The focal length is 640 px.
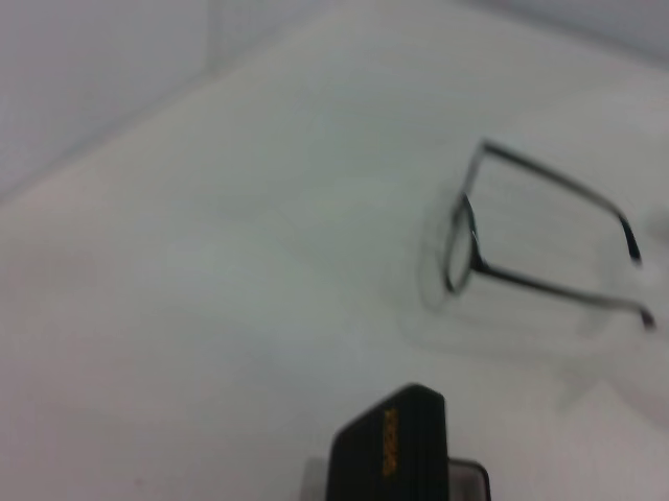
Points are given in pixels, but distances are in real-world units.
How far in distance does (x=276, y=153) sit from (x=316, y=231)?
92 mm

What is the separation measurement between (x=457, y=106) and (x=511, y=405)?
333 mm

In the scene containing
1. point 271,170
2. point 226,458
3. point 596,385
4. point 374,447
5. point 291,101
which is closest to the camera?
point 374,447

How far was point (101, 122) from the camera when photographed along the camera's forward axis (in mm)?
474

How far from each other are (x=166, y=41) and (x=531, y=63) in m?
0.405

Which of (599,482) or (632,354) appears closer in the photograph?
(599,482)

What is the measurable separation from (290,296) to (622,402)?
0.683ft

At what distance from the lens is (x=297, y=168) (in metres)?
0.499

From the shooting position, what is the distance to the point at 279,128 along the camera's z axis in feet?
1.754

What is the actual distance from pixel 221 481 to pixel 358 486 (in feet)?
0.266

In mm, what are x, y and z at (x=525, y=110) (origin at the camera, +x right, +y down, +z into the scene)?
(193, -141, 625)

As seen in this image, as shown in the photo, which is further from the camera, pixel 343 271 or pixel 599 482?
pixel 343 271

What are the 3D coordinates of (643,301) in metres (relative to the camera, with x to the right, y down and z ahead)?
(0.220, 0.033, 0.448)

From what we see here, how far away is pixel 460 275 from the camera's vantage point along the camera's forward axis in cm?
44.0

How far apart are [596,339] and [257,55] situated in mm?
399

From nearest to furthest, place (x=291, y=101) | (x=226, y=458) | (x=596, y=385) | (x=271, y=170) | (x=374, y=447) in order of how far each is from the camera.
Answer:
(x=374, y=447)
(x=226, y=458)
(x=596, y=385)
(x=271, y=170)
(x=291, y=101)

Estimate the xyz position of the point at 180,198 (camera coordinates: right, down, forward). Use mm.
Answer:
(-104, -39, 452)

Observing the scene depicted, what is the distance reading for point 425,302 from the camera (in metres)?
0.415

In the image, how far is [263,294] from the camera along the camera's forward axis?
1.314 feet

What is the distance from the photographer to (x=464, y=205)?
0.498 meters

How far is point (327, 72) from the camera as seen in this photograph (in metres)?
0.616

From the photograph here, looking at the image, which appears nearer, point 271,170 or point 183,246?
point 183,246

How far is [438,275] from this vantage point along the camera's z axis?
43.6 cm
